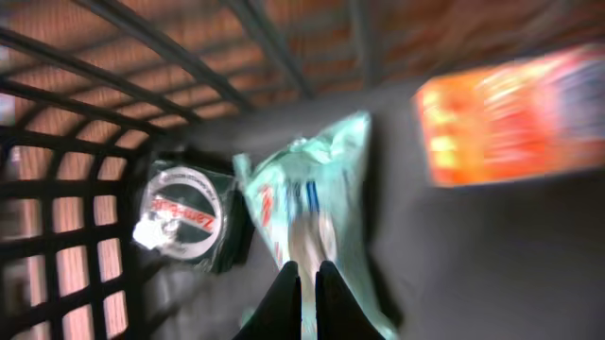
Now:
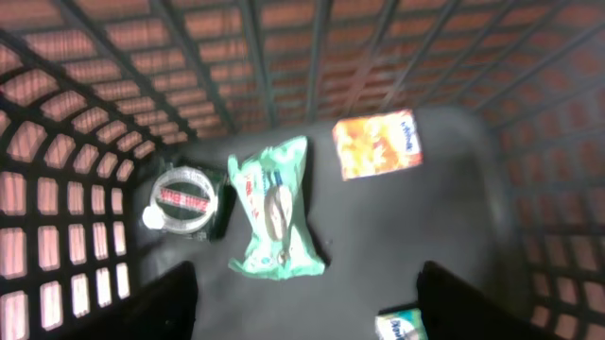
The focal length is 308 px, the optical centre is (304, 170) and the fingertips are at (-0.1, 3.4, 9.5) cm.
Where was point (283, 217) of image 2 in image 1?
[322, 261]
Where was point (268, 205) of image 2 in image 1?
[297, 239]
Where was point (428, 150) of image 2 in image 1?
out of view
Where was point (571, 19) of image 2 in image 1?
out of view
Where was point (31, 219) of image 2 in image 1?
out of view
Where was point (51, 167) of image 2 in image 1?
out of view
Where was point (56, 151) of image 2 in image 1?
out of view
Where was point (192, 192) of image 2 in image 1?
[193, 204]
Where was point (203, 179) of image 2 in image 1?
[207, 187]
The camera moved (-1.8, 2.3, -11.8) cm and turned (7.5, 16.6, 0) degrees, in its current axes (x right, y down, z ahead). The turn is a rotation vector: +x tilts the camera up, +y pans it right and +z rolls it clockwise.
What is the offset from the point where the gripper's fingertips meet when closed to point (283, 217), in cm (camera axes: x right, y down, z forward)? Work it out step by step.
In image 1: (322, 261)
Lens distortion: small
Without the rotation = (322, 261) rotated by (-7.5, -16.6, 0) degrees = (230, 310)
Parallax in y = 310 − 217 = 93 px
Pixels from centre = 310 − 170 = 140 px
Depth = (focal length × move down − pixels from centre × move ahead) / parallax = (308 × 2.3 − 140 × (-11.8)) / 93 = (708.4 − (-1652)) / 93 = 2360.4 / 93 = 25.4 cm
Right of the camera = (x − centre x) × depth / focal length = (283 − 304) × 25.4 / 308 = -1.7 cm
Down from the camera = (y − centre y) × depth / focal length = (217 − 170) × 25.4 / 308 = 3.9 cm
Offset = (right, down, depth) − fingertips = (-1.7, 3.9, 25.4) − (-0.1, 3.4, 9.5) = (-1.6, 0.5, 15.9) cm
Between the fingers? no
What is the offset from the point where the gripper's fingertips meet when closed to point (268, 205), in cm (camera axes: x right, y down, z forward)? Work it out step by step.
In image 1: (297, 239)
Lens distortion: small
Without the rotation = (297, 239) rotated by (-7.5, -16.6, 0) degrees = (202, 288)
Parallax in y = 288 − 205 = 83 px
Pixels from centre = 288 − 170 = 118 px
Depth = (focal length × move down − pixels from centre × move ahead) / parallax = (308 × 2.3 − 118 × (-11.8)) / 83 = (708.4 − (-1392.4)) / 83 = 2100.8 / 83 = 25.3 cm
Right of the camera = (x − centre x) × depth / focal length = (268 − 304) × 25.3 / 308 = -3.0 cm
Down from the camera = (y − centre y) × depth / focal length = (205 − 170) × 25.3 / 308 = 2.9 cm
Offset = (right, down, depth) − fingertips = (-3.0, 2.9, 25.3) − (-0.1, 3.4, 9.5) = (-2.9, -0.5, 15.8) cm
Between the fingers? no
